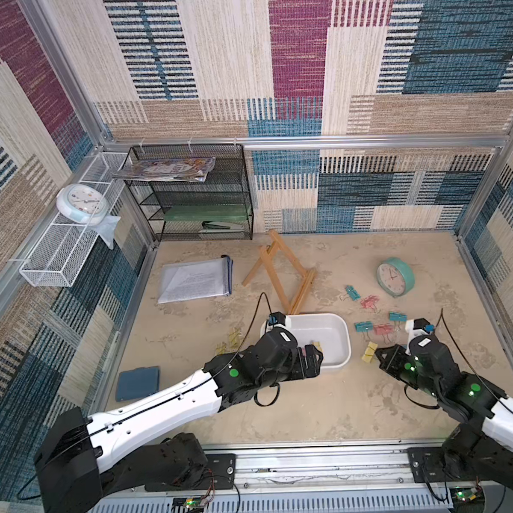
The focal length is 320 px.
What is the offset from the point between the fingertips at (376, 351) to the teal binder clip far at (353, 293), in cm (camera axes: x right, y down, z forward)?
-1.7, -12.4, 23.5
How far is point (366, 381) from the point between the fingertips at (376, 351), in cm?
12.6
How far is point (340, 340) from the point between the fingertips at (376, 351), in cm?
15.4
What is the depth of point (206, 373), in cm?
53.5
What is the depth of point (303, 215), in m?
1.21
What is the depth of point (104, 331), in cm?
95.6
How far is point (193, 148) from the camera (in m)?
0.94
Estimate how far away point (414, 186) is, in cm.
111.4
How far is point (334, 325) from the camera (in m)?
0.93
